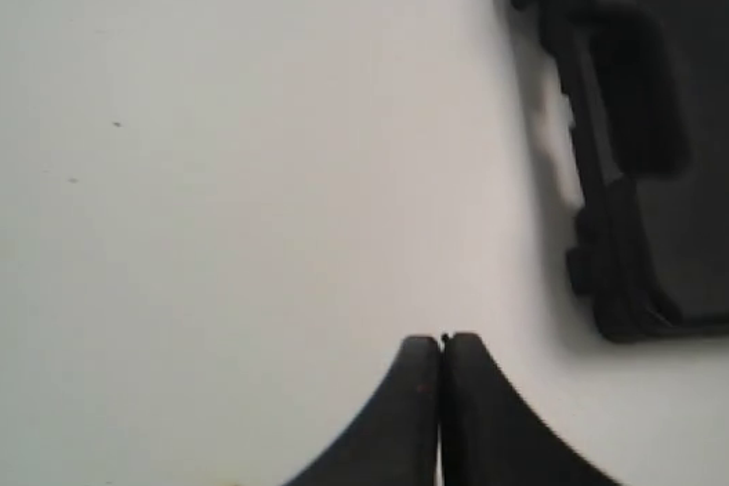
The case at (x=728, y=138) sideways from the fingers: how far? Should be 16 centimeters to the right.
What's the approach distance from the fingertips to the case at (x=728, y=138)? Looks like 26 centimeters.
